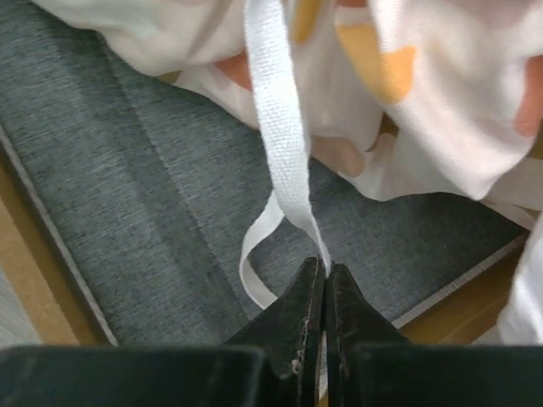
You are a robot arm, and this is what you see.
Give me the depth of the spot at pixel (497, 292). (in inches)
8.2 in
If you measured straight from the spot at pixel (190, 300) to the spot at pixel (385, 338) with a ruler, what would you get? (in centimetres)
12.8 cm
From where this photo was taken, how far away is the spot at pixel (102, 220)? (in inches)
7.7 in
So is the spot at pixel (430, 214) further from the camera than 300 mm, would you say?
no
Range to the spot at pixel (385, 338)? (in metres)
0.080 m
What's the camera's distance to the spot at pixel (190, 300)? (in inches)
7.7 in
